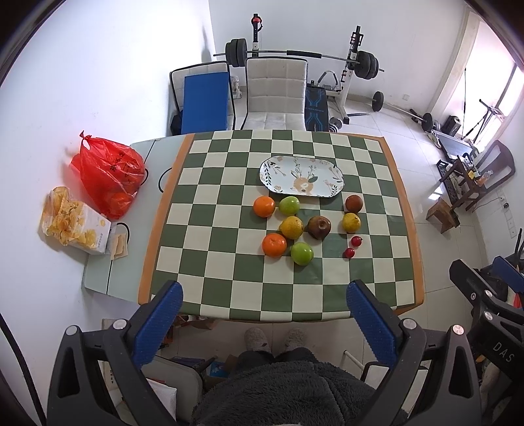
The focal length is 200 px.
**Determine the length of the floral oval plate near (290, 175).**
It comes to about 27.1 cm.

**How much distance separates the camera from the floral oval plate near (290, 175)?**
Around 62.8 cm.

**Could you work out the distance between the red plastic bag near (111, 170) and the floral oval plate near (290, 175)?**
Just about 59.0 cm.

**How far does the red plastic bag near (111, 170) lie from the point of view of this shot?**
About 49.4 cm.

